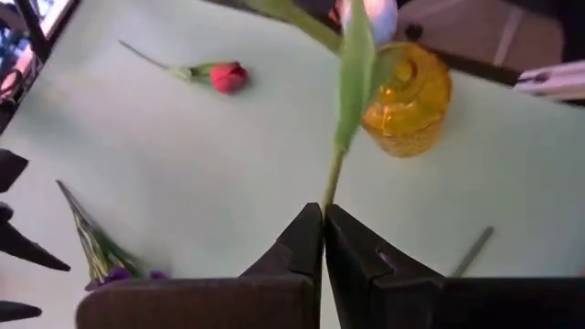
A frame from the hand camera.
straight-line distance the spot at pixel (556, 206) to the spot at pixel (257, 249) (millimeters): 261
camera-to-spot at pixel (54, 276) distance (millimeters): 428
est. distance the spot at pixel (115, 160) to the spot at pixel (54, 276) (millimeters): 189
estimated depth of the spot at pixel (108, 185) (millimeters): 434
